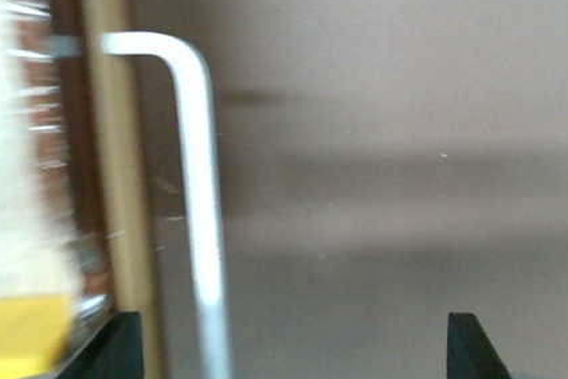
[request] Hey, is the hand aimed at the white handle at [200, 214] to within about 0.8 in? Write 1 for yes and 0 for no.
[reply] 0
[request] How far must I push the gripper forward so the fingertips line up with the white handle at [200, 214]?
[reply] 1.3 in.
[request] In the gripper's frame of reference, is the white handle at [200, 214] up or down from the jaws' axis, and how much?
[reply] Up 1.2 in.
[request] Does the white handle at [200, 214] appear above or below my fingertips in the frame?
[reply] Above.
